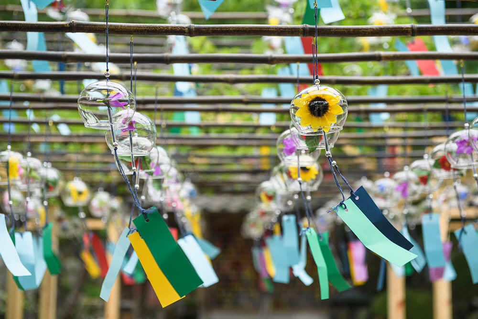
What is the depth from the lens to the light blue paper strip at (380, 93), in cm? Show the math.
Edge pixels: (378, 85), (379, 124)
Physical span parallel to the image plane ~ 27.5 cm
Span in pixels = sqrt((379 - 378)**2 + (124 - 85)**2) = 39 px
Focal length ~ 500 px
Depth = focal length * physical span / span in pixels = 500 * 27.5 / 39 = 352.6 cm
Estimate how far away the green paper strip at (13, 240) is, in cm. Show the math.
Edge pixels: (10, 234), (19, 289)
Physical span parallel to the image plane ~ 25.3 cm
Span in pixels = sqrt((19 - 10)**2 + (289 - 234)**2) = 56 px
Depth = focal length * physical span / span in pixels = 500 * 25.3 / 56 = 225.9 cm
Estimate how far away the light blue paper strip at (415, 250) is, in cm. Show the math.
Edge pixels: (404, 224), (419, 272)
Physical span parallel to the image plane ~ 26.8 cm
Span in pixels = sqrt((419 - 404)**2 + (272 - 224)**2) = 50 px
Depth = focal length * physical span / span in pixels = 500 * 26.8 / 50 = 268.0 cm
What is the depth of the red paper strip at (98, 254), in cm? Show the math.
Edge pixels: (91, 232), (105, 274)
Physical span parallel to the image plane ~ 30.5 cm
Span in pixels = sqrt((105 - 91)**2 + (274 - 232)**2) = 44 px
Depth = focal length * physical span / span in pixels = 500 * 30.5 / 44 = 346.6 cm
